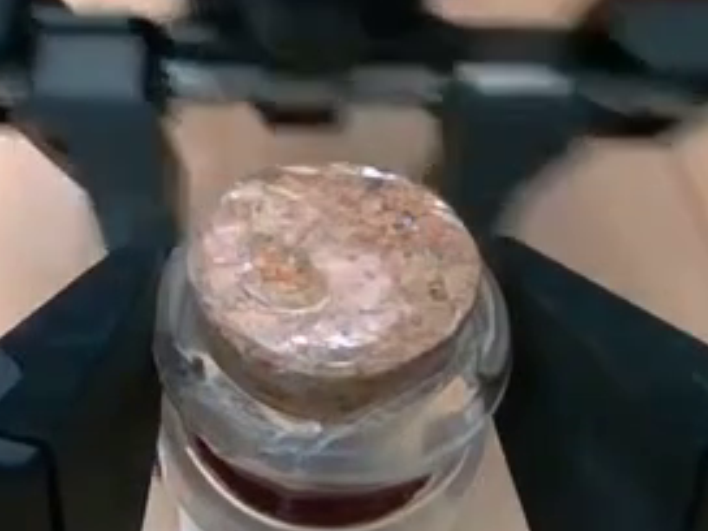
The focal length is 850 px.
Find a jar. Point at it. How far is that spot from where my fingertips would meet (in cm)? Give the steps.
Where the fingertips would meet: pixel (319, 289), depth ~ 11.0 cm
Jar: pixel (334, 339), depth ~ 7.8 cm
Forward = object depth - fingertip depth = 7.8 - 11.0 = -3.2 cm
Right of the fingertips ~ -0.1 cm
Down from the fingertips ~ -0.1 cm
Straight-line distance = sqrt(forward**2 + right**2 + down**2) = sqrt((-3.2)**2 + (-0.1)**2 + (-0.1)**2) = 3.2 cm
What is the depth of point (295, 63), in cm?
17.4
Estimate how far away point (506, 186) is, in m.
0.163
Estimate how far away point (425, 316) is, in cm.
8.0
